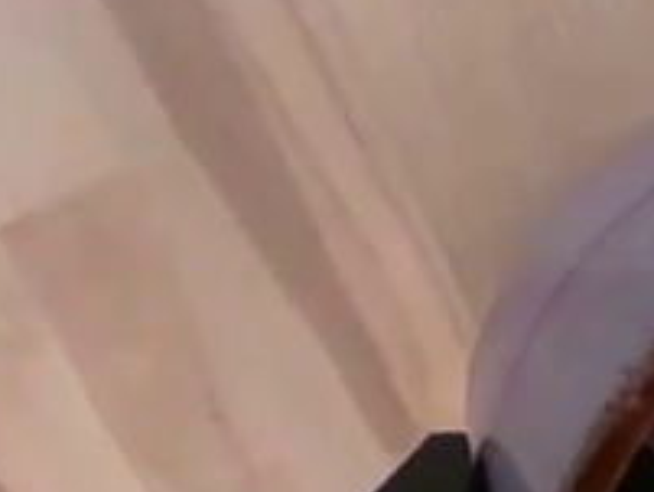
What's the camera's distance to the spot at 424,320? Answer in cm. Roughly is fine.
33
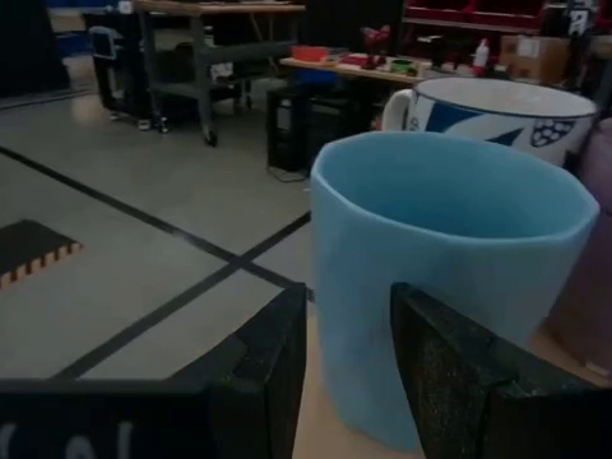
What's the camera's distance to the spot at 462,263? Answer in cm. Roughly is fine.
10
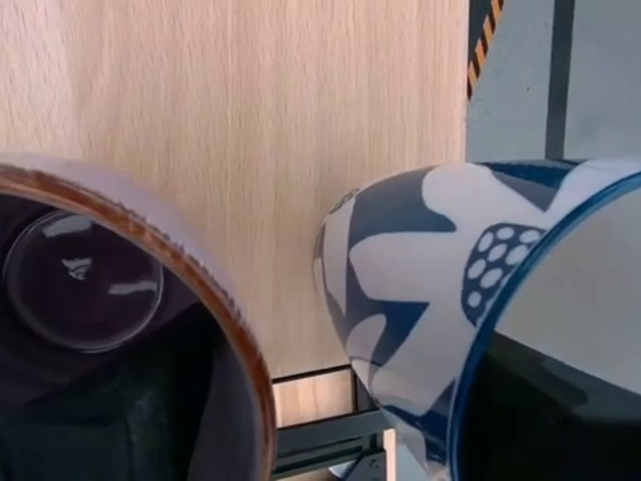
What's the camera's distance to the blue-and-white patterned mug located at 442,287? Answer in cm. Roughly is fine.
8
